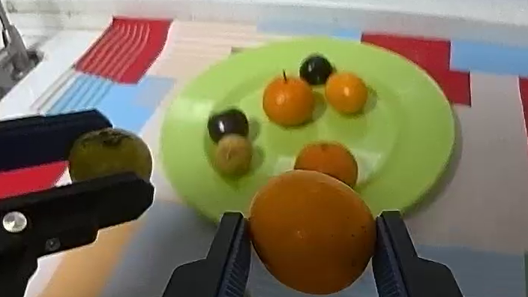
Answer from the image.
**Of the orange at <310, 226> and the green fruit at <106, 151>, how many sit further left in the photo than the green fruit at <106, 151>: one or none?**
None.

**After a quarter turn to the right, which edge would the round lime-green plate at <401, 141> be closer to, the bottom or top?**
Bottom.

**If the camera's view of one object were obstructed by the other after lining them up, which would be getting obstructed, the orange at <310, 226> or the sink tap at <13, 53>?**
The sink tap.

**Would a block dropped immediately to the image-right of the green fruit at <106, 151> crowd the space between the green fruit at <106, 151> and the orange at <310, 226>?**
Yes.

**If the picture were mirrored top-to-bottom, would the sink tap then sit nearer the top edge than the green fruit at <106, 151>?**
No.

**Would a line sliding down from the top of the photo reach the green fruit at <106, 151> before the orange at <310, 226>?**
Yes.

